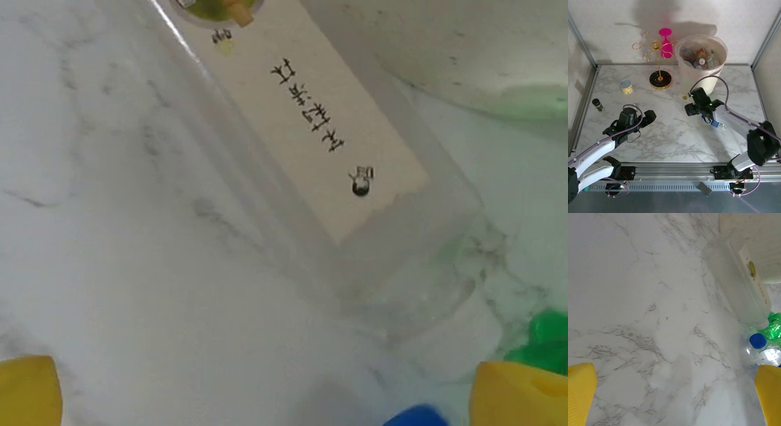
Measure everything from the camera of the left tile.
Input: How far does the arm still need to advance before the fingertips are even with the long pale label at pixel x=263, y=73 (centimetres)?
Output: 8.1 centimetres
